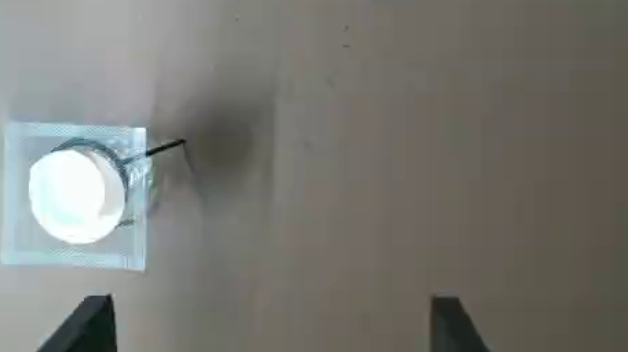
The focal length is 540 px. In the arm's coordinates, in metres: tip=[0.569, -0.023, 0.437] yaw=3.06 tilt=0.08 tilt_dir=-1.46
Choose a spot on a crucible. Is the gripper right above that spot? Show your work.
Crucible: pixel (75, 191)
Where the gripper would land: (306, 152)
Error right in the picture ≈ -0.194 m
Error up in the picture ≈ -0.018 m
Picture right, in the arm's axes = (cos(yaw), sin(yaw)) = (cos(3.06), sin(3.06)) = (-0.997, 0.082)
Picture up, in the arm's axes = (-sin(yaw), cos(yaw)) = (-0.082, -0.997)
Move = error right * picture right + error up * picture up = -0.194 * (-0.997, 0.082) + (-0.018) * (-0.082, -0.997) = (0.195, 0.002) m
Goal = tip + move = (0.569, -0.023) + (0.195, 0.002) = (0.764, -0.021) m
Distance to move = sqrt(0.195^2 + 0.002^2) = 0.195 m
Lined up (within 0.02 m)? 0.195 >= 0.02, so no
